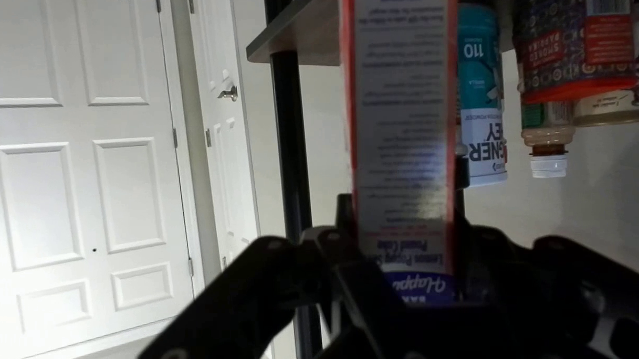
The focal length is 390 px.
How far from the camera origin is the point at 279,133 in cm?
39.6

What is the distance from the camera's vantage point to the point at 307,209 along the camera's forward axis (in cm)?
40.1

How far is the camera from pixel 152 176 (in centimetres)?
214.9

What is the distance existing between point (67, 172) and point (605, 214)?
2.20 meters

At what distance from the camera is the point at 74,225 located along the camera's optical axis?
1.97 m

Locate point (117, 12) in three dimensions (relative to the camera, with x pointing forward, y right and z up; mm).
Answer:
(2047, -1059, 877)

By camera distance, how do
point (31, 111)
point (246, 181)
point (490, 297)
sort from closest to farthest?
1. point (490, 297)
2. point (246, 181)
3. point (31, 111)

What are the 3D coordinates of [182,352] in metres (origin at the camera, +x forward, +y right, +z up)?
(0.079, -0.028, -0.036)

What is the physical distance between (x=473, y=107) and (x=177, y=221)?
84.60 inches

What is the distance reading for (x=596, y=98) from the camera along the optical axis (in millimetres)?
289

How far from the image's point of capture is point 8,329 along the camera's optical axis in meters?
1.84

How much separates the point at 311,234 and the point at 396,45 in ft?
0.23

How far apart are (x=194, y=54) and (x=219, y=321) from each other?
7.756 ft

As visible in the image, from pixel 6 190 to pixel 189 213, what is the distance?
0.84 metres

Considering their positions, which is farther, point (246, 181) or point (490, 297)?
point (246, 181)

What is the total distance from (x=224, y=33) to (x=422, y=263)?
175.4 cm

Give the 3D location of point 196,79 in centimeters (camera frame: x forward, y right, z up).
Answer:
(224.6, -71.0, 57.9)

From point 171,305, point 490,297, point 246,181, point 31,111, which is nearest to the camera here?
point 490,297

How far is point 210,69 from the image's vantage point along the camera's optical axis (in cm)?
198.9

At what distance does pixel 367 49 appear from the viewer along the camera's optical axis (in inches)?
5.21

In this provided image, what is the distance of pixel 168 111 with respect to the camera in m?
2.18

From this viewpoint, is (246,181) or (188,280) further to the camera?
(188,280)

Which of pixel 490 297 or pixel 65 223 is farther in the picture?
pixel 65 223
